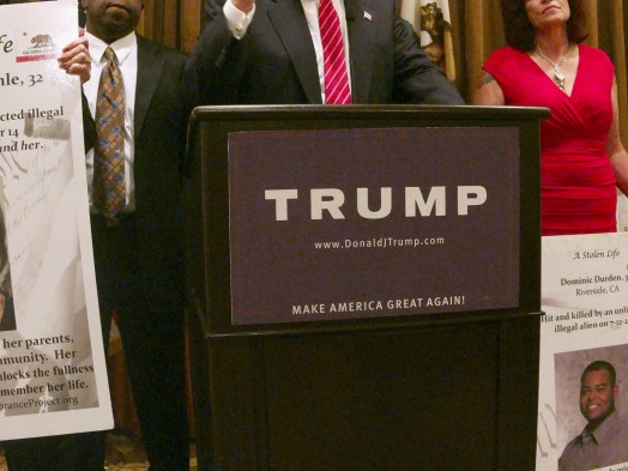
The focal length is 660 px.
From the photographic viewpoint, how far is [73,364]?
1.13 m

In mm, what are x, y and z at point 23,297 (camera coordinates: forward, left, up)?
(1112, 495, -105)

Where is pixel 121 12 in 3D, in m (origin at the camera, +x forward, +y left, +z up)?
(1.80, 0.54, 0.62)

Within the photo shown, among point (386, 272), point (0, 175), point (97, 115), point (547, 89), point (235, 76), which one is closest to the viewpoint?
point (386, 272)

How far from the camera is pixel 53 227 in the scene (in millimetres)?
1122

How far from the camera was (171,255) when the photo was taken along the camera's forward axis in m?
1.67

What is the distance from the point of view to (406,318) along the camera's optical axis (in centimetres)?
90

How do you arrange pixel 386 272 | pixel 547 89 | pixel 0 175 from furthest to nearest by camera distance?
pixel 547 89
pixel 0 175
pixel 386 272

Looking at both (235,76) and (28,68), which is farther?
(235,76)

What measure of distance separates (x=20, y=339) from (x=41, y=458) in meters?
0.35

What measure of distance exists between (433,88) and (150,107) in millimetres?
737

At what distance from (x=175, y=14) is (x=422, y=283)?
7.06 ft

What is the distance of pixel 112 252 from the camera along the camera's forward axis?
5.41 ft

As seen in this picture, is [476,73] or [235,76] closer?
[235,76]

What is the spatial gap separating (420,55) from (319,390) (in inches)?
35.4

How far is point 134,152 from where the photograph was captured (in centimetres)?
167

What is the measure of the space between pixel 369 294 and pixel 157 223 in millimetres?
902

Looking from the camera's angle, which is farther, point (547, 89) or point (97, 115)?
point (547, 89)

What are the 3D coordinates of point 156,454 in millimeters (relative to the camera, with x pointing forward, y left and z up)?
(1674, 399, -552)

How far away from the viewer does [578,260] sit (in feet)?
4.66

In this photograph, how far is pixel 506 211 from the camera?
93cm

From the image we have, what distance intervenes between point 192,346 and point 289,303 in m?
0.56

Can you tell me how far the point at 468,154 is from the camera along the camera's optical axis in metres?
0.91
